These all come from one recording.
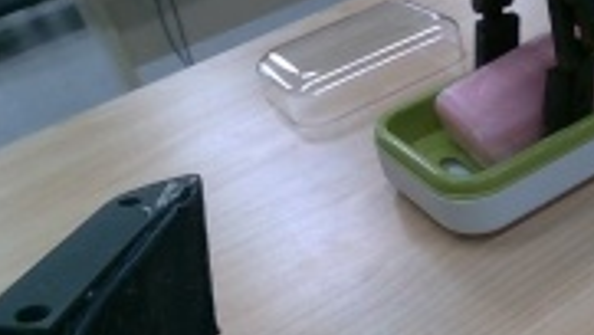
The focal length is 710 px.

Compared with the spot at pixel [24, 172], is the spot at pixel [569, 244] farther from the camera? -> no
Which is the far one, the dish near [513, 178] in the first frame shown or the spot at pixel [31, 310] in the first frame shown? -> the dish near [513, 178] in the first frame shown
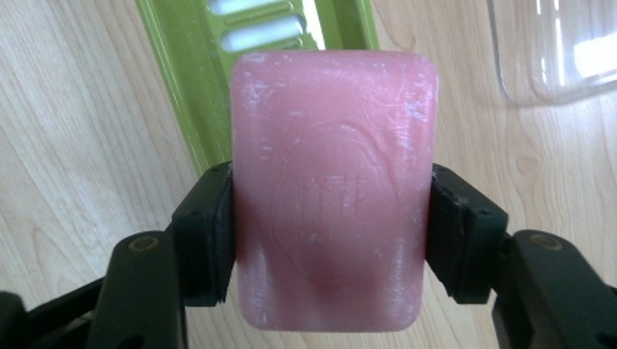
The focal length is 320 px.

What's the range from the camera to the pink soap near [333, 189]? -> 7.7 centimeters
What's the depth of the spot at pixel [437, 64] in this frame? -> 17.8 centimeters
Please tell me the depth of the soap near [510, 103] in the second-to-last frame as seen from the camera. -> 33.1 centimeters
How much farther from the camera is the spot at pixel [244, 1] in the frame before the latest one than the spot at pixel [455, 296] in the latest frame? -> 160.1 centimeters
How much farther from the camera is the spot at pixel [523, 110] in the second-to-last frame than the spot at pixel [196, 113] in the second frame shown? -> 19.2 centimeters
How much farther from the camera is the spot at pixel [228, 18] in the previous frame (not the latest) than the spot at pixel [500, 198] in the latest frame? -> 149.0 centimeters
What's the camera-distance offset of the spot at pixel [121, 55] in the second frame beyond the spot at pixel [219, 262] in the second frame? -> 8.6 centimeters
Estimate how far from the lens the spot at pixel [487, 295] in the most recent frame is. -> 7.7 centimeters
